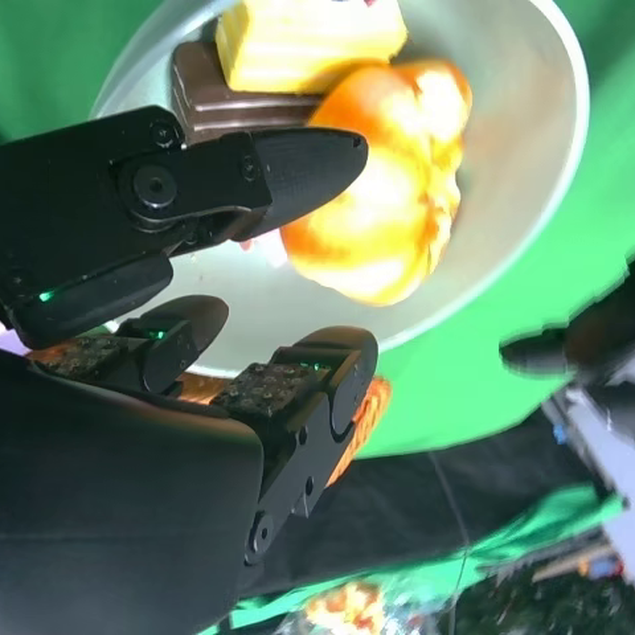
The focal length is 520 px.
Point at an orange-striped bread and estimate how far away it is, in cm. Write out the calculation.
Position in the image: (385, 199)
Endpoints: (349, 297), (410, 64)
Size in the image = √((410 − 349)² + (297 − 64)²) = 241 px
Physical size ≈ 9.8 cm
Distance from the camera = focal length × physical size / size in the image = 520 × 9.8 / 241 = 21.1 cm
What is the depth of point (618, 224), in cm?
40.7
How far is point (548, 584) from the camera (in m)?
4.064
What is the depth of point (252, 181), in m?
0.090
